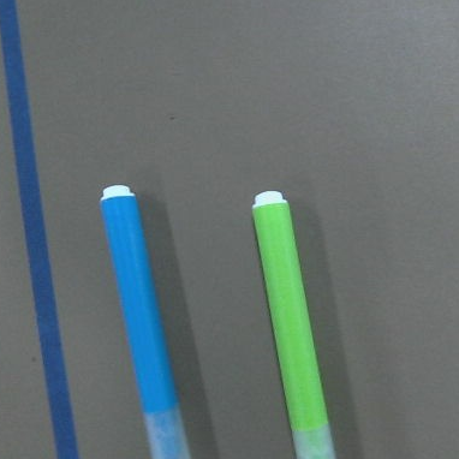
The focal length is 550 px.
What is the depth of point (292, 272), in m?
0.229
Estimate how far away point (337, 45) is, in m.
0.252
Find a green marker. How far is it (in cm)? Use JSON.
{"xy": [315, 451], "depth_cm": 22.0}
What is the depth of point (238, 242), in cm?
24.5
